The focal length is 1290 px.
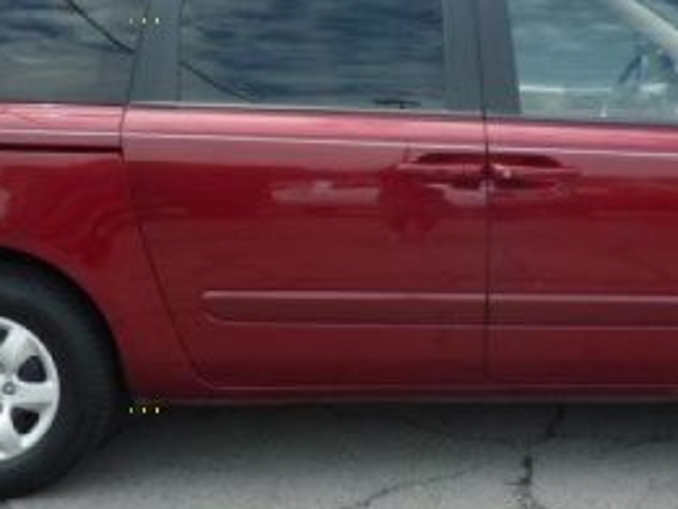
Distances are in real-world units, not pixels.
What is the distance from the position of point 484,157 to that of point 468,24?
41 cm

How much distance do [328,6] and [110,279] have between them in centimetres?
102

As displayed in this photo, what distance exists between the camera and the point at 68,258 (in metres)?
3.80

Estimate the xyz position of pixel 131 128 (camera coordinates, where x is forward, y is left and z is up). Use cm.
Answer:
(375, 59, 36)

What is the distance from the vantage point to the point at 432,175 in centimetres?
368

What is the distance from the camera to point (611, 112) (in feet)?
12.3

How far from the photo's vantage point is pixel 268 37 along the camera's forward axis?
3815mm

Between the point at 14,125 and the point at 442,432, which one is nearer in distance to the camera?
the point at 14,125

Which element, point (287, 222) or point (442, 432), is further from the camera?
point (442, 432)

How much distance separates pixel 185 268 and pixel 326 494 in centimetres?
81

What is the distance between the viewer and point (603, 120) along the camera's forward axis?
373 cm

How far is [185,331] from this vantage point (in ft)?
12.6

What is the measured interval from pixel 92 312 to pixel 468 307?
1.11 metres

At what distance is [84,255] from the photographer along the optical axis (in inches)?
149

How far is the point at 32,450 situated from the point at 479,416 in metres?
1.56

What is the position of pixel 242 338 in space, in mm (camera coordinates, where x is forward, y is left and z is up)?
(3837, 276, -241)

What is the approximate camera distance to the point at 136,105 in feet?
12.4

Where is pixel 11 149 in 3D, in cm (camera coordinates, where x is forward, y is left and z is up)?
(376, 93, 31)

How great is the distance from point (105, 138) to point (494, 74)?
3.74 feet

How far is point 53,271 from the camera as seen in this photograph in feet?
12.8
